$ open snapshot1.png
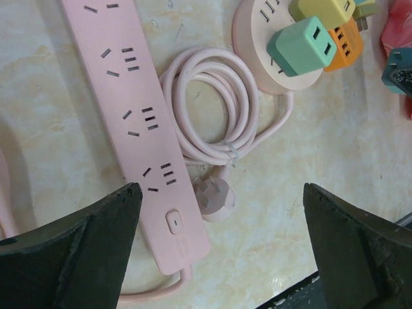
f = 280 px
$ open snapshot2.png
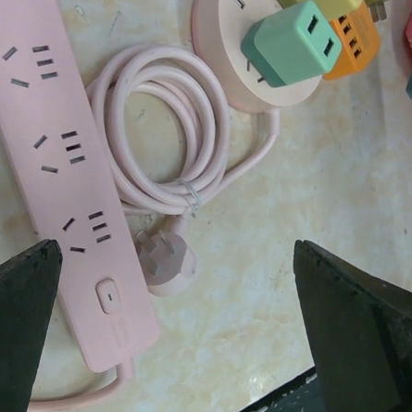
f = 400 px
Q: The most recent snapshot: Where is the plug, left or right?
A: right
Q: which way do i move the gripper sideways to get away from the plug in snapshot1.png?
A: left
